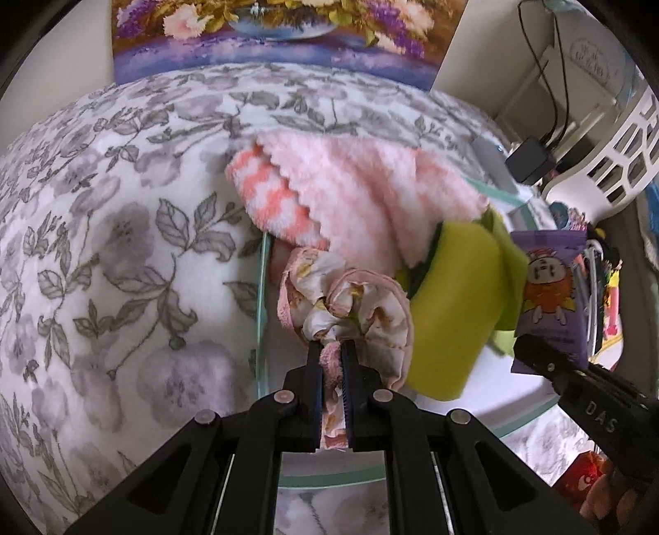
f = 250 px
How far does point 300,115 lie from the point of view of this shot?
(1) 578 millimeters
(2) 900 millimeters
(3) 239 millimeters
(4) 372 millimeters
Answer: 3
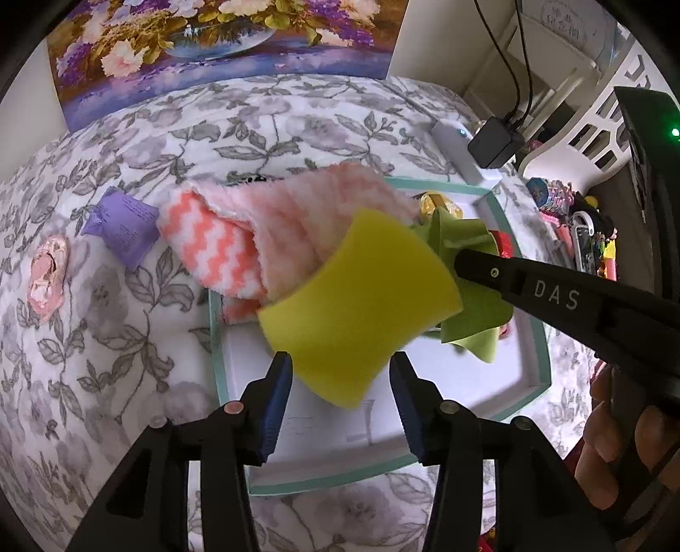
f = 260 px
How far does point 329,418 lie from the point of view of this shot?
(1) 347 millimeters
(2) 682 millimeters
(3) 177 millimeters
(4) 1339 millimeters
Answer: 3
